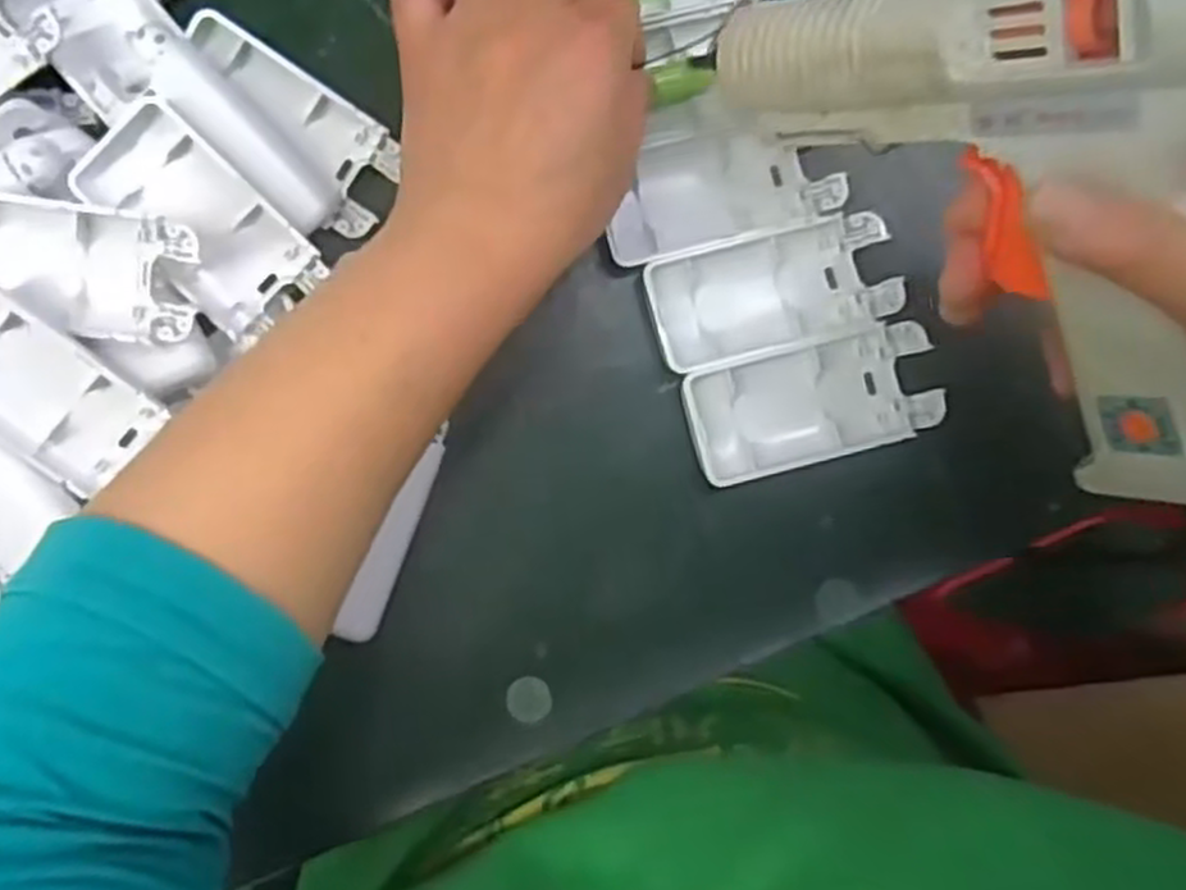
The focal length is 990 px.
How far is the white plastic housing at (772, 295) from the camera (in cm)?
38.1
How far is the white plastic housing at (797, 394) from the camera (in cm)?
38.1
